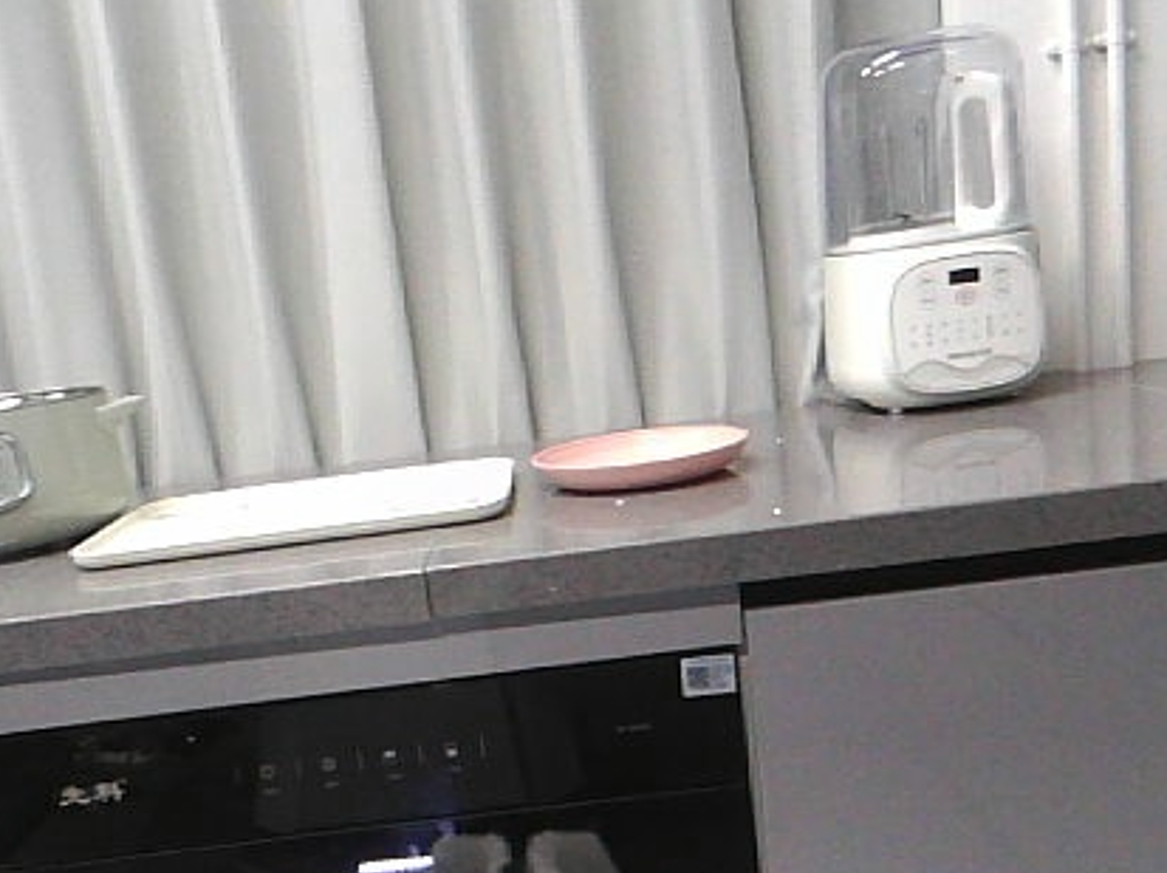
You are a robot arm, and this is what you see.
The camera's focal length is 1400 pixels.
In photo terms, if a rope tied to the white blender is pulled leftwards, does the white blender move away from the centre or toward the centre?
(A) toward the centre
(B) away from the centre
A
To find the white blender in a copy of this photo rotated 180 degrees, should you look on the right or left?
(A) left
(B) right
A
